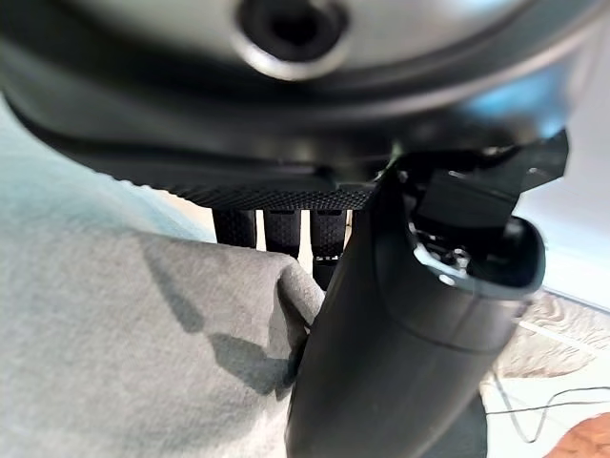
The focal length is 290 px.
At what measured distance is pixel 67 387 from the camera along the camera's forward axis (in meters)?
0.084

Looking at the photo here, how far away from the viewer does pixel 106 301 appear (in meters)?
0.097

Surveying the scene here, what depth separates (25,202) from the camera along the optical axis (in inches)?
4.10

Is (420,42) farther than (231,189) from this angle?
No

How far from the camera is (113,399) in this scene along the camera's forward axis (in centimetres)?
8.8

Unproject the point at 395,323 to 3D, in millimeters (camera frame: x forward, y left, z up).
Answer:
(66, -17, -19)

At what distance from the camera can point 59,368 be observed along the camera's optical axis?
8.5cm

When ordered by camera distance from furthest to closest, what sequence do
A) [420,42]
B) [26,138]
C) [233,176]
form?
[26,138], [233,176], [420,42]

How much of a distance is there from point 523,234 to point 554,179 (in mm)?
13

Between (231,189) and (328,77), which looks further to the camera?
(231,189)

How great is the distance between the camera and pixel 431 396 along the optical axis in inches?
2.76

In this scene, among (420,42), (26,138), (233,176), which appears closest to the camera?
(420,42)

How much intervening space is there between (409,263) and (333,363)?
3.9 centimetres

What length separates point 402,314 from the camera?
0.210 ft

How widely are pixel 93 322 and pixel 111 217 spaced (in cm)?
4.0

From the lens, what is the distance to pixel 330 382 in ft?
0.270

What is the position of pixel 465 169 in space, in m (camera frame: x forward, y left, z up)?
(0.061, -0.031, 0.015)

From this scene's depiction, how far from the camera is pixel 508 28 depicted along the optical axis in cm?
4.1

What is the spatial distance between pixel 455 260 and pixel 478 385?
34 millimetres

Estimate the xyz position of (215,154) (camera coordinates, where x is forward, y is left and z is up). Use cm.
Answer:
(6.0, 2.1, 1.8)

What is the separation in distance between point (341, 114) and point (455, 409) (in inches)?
2.91

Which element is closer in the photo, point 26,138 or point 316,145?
point 316,145
